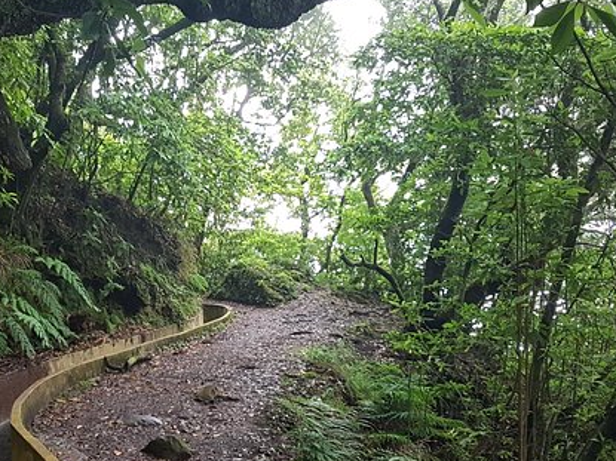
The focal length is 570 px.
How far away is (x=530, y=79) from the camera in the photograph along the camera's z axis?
15.7ft

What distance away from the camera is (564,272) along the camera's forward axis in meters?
3.92

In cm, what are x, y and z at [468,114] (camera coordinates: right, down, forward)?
(208, -153, 790)

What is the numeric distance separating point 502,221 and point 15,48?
611 centimetres

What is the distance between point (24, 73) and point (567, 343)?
6.92 m

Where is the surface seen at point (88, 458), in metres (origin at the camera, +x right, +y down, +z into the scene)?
(-1.95, 2.03, 4.79)

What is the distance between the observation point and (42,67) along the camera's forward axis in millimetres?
8931

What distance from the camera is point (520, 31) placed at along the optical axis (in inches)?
255

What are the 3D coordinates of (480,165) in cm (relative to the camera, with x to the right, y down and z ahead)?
(142, -54, 500)

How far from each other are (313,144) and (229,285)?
5.42 metres

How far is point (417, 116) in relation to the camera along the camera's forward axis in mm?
8102

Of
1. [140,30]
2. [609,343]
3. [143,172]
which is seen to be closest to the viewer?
[140,30]

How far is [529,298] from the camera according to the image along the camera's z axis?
12.2 feet

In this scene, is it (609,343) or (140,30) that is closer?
(140,30)

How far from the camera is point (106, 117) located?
8.34m

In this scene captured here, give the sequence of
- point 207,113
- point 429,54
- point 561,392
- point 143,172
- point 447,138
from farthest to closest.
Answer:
point 207,113 > point 143,172 > point 429,54 > point 447,138 > point 561,392

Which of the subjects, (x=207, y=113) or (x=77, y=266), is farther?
(x=207, y=113)

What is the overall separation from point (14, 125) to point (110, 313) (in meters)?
4.15

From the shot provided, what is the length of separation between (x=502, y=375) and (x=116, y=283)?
5969 mm

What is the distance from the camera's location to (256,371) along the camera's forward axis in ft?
26.7

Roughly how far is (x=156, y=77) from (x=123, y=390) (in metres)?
6.55

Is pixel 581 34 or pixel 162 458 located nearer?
pixel 581 34

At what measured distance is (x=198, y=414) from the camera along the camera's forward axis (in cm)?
620
